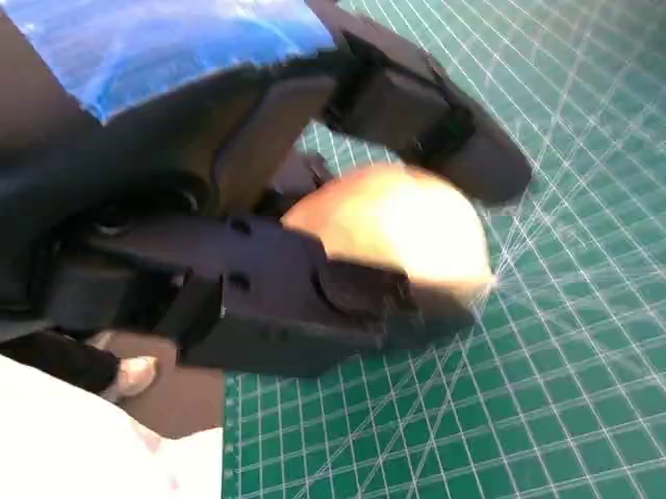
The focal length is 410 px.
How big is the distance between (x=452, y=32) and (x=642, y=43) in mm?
109

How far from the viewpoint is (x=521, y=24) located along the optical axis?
0.23 metres

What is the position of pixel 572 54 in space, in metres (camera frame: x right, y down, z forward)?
(0.119, -0.097, 0.199)

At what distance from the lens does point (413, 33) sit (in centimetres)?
28.0

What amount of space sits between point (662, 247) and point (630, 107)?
0.232ft

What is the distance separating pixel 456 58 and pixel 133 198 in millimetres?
234

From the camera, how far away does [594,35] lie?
0.653 ft

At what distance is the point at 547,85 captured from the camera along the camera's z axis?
0.20 metres

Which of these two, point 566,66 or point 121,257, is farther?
point 566,66

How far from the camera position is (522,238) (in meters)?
0.16

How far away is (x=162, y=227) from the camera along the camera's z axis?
65mm

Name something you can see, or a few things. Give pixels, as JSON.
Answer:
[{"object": "bun", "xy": [400, 224]}]

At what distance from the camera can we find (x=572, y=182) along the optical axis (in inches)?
6.29

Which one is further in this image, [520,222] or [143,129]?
[520,222]

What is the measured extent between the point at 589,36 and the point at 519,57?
3.2 cm

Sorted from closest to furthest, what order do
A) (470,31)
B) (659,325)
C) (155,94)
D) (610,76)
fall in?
(155,94), (659,325), (610,76), (470,31)

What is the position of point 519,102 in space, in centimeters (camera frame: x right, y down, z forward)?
(9.2, -7.3, 19.8)

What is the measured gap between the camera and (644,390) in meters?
0.11
